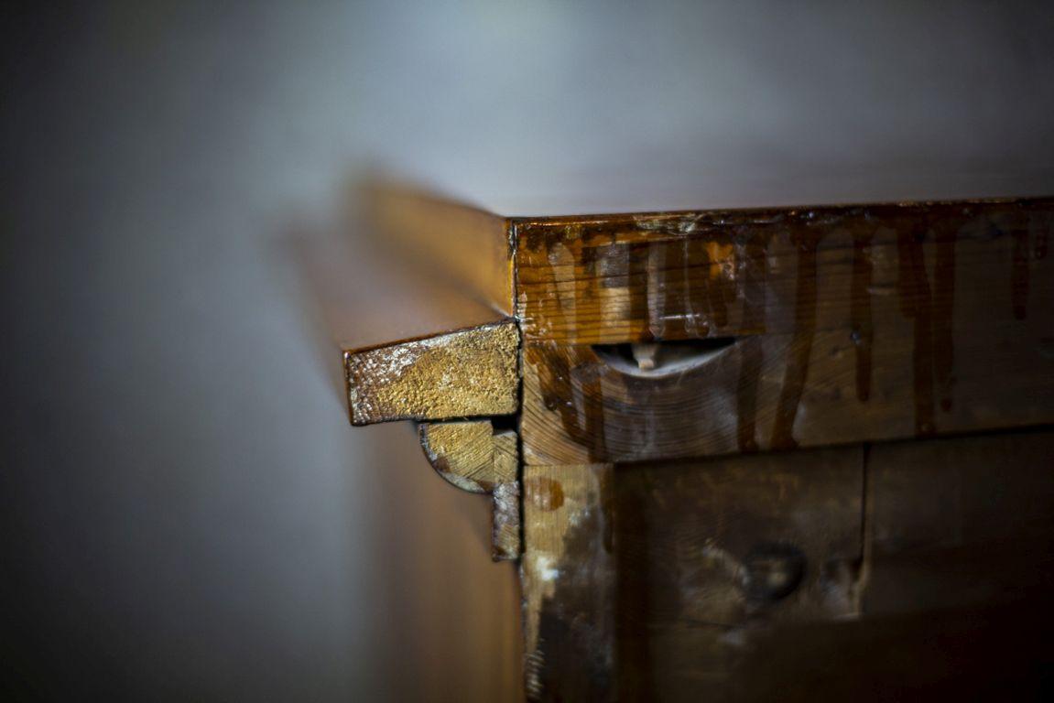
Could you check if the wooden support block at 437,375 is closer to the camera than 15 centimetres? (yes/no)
no
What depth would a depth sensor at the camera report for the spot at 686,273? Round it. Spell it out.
twenty-two centimetres
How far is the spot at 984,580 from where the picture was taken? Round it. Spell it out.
twenty-five centimetres
